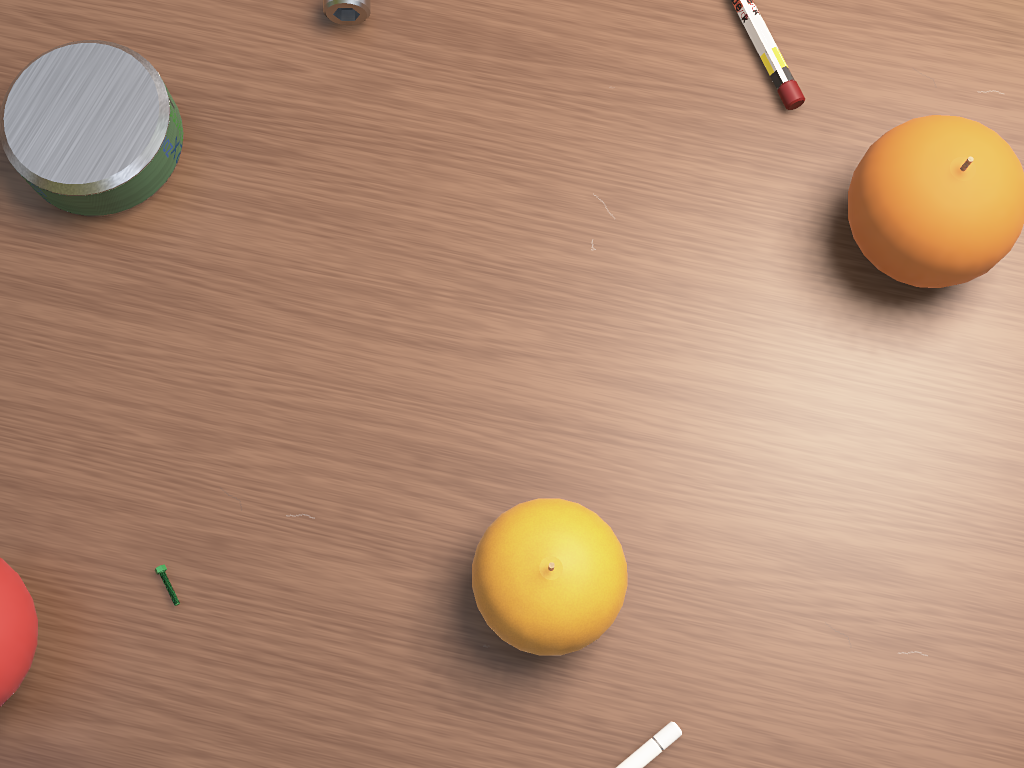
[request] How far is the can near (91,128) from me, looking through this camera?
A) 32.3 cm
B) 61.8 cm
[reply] B
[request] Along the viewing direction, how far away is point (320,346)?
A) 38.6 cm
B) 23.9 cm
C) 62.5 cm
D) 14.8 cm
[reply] C
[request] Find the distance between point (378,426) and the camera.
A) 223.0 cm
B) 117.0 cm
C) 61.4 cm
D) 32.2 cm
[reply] C
